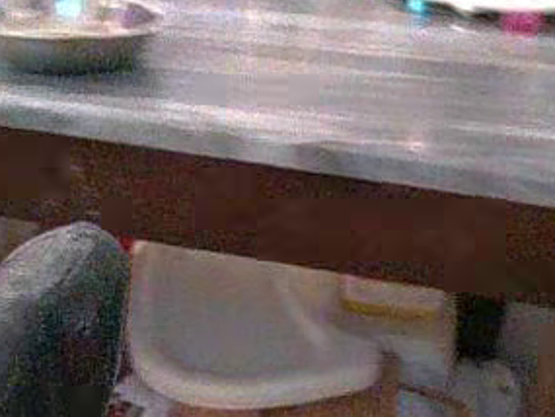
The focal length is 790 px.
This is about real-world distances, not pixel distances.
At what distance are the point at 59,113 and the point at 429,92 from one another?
0.24 m

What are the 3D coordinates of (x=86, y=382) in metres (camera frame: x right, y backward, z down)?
(-0.021, -0.087, 0.019)

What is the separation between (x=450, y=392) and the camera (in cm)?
96.8

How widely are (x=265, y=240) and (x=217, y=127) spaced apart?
0.267ft

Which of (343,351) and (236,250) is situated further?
(343,351)

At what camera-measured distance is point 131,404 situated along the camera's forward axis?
0.92m

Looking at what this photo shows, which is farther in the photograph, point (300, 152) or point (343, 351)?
point (343, 351)

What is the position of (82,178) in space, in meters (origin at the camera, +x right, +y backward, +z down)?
(-0.116, -0.477, -0.018)

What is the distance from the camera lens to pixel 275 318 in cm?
101.2

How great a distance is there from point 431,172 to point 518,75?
0.22 metres

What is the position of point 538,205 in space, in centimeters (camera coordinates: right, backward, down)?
(14.1, -42.0, -0.2)

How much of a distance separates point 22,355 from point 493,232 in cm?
39.4

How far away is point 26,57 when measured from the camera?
1.566 feet

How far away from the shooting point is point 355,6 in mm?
777

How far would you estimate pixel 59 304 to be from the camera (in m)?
0.08

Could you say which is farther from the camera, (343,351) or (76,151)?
(343,351)

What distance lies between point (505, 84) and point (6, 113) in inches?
13.16

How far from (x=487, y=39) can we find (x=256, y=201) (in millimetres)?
341

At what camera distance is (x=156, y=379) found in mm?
904

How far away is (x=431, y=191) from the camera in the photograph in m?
0.43

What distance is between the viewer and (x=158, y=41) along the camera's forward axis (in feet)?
1.91
